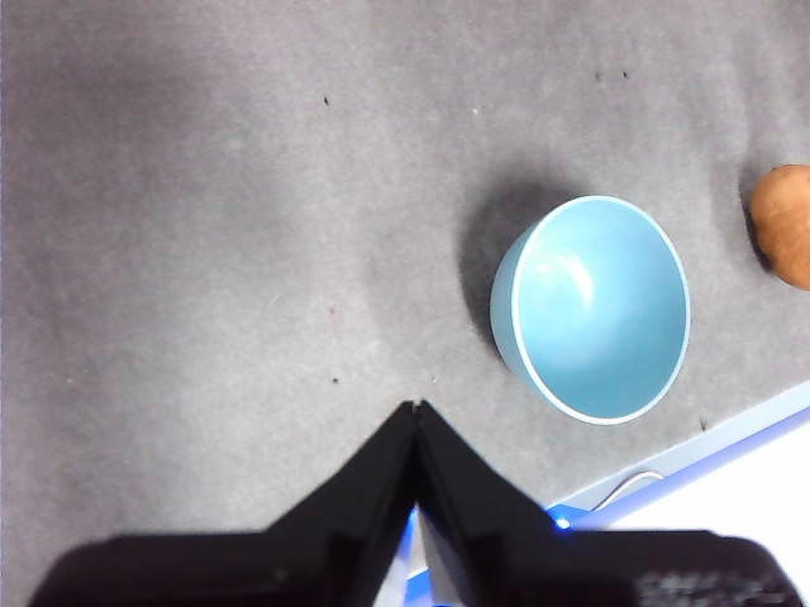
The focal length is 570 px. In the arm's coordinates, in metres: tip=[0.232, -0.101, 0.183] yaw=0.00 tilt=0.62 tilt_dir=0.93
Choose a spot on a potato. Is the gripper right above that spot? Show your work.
Potato: pixel (780, 201)
Going straight down, the gripper lands at: (277, 405)
Offset right in the picture ~ 0.346 m
Offset up in the picture ~ 0.137 m
Picture right, in the arm's axes = (cos(yaw), sin(yaw)) = (cos(0.00), sin(0.00)) = (1.000, 0.000)
Picture up, in the arm's axes = (-sin(yaw), cos(yaw)) = (0.000, 1.000)
Move = offset right * picture right + offset up * picture up = 0.346 * (1.000, 0.000) + 0.137 * (0.000, 1.000) = (0.346, 0.137) m
New position = tip + move = (0.232, -0.101) + (0.346, 0.137) = (0.578, 0.036) m
Distance to move = sqrt(0.346**2 + 0.137**2) = 0.372 m
Lined up (within 0.02 m)? 0.372 >= 0.02, so no
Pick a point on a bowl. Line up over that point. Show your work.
Bowl: pixel (589, 302)
Going straight down, the gripper lands at: (277, 405)
Offset right in the picture ~ 0.195 m
Offset up in the picture ~ 0.060 m
Picture right, in the arm's axes = (cos(yaw), sin(yaw)) = (cos(0.00), sin(0.00)) = (1.000, 0.000)
Picture up, in the arm's axes = (-sin(yaw), cos(yaw)) = (0.000, 1.000)
Move = offset right * picture right + offset up * picture up = 0.195 * (1.000, 0.000) + 0.060 * (0.000, 1.000) = (0.195, 0.060) m
New position = tip + move = (0.232, -0.101) + (0.195, 0.060) = (0.427, -0.041) m
Distance to move = sqrt(0.195**2 + 0.060**2) = 0.204 m
Lined up before moving (within 0.02 m)? 0.204 >= 0.02, so no
